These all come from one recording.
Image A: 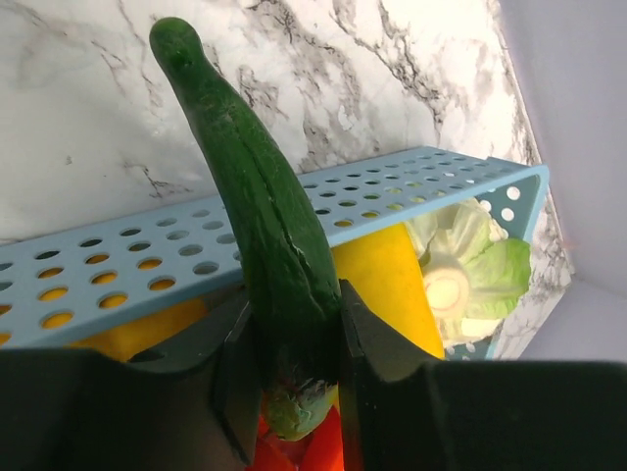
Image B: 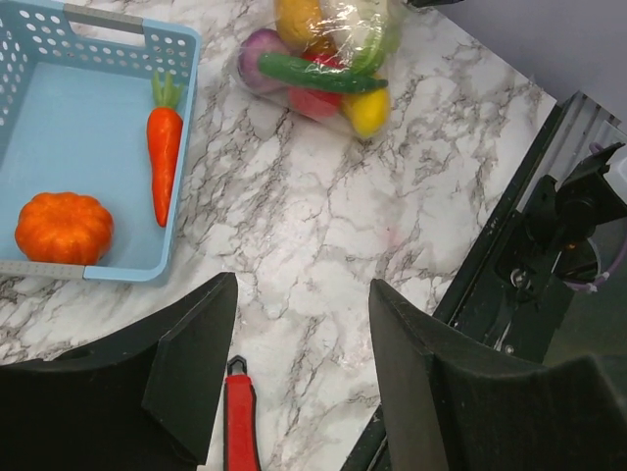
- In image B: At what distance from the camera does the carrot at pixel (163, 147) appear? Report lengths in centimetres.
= 43
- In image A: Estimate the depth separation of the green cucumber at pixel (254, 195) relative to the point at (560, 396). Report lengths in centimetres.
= 6
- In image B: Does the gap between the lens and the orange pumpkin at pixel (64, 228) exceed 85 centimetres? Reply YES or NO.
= NO
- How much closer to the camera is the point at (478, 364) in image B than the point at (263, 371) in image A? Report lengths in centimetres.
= 4
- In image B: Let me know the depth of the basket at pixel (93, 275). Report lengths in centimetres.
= 32
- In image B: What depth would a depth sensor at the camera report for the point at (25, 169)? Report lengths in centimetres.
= 42
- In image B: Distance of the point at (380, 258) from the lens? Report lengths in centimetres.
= 48
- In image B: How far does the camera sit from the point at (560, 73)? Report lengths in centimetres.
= 66
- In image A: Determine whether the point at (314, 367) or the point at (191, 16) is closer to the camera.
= point at (314, 367)
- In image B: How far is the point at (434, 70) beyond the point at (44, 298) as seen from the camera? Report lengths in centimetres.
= 23
